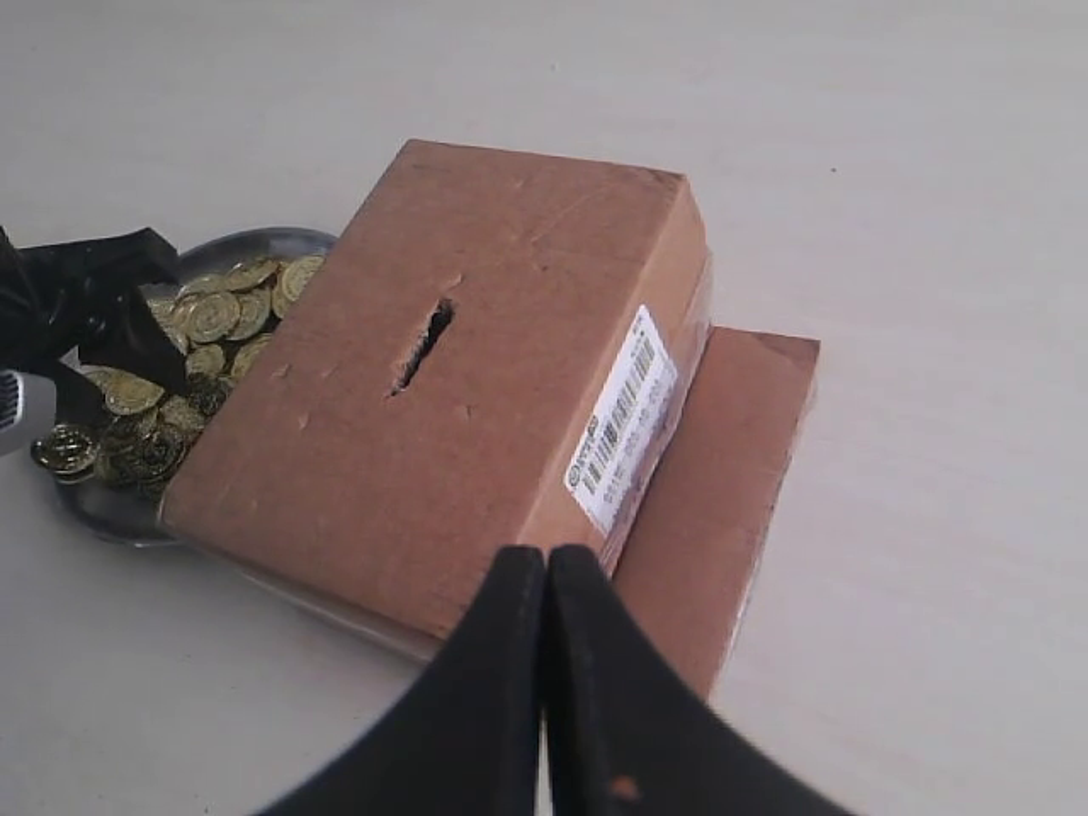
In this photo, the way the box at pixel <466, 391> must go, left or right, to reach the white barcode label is right.
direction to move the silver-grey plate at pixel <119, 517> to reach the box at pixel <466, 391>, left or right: right
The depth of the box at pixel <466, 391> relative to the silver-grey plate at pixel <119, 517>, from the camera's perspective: closer.
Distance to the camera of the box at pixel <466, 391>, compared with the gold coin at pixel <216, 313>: closer.
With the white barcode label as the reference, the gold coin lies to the left in the picture.
